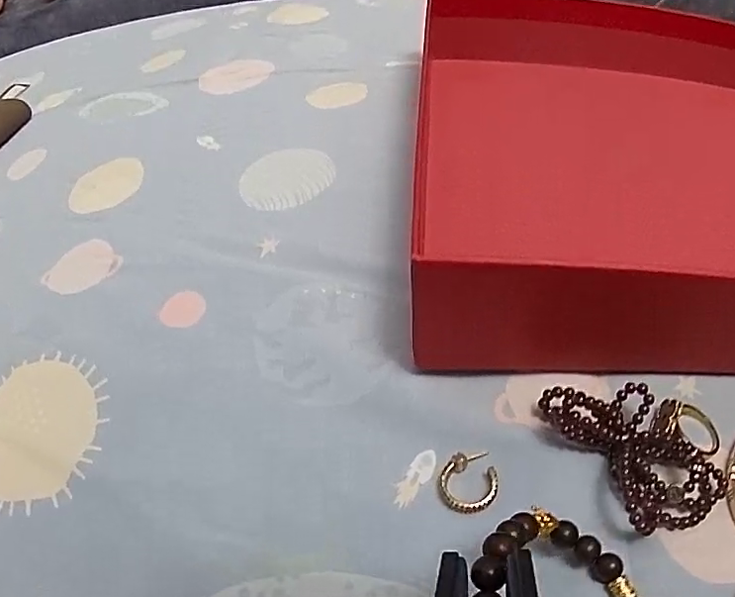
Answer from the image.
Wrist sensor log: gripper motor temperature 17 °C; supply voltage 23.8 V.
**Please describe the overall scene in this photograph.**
A light blue cloth printed with planets, stars and rockets covers the surface, and an open, empty red box stands at the upper right. Several pieces of jewelry lie in front of the box, including a hoop earring, a tangle of small dark beads and a ring. The dark tips of a gripper are visible at the bottom edge, on either side of a string of larger dark beads.

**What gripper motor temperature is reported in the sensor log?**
17 °C.

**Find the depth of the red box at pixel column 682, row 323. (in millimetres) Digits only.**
169

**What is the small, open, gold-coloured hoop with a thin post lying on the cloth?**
It is a hoop earring.

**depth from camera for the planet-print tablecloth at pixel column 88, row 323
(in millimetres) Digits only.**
236

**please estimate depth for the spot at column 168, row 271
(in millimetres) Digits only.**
250

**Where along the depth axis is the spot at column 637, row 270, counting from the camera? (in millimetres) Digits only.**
156

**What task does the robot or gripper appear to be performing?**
Picking up a beaded bracelet.

